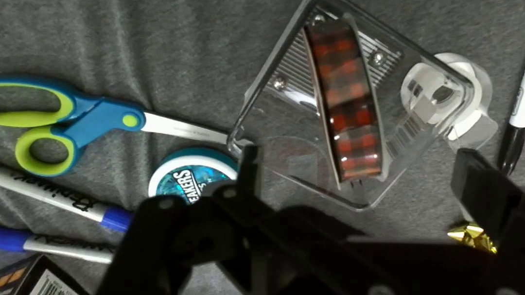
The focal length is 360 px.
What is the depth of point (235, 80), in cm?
25.8
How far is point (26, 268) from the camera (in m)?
0.316
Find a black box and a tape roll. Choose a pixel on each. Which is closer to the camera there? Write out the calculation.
Black box: pixel (33, 277), depth: about 31.2 cm
Tape roll: pixel (346, 98), depth: about 16.4 cm
Depths: 16.4 < 31.2
Closer: tape roll
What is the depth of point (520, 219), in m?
0.097
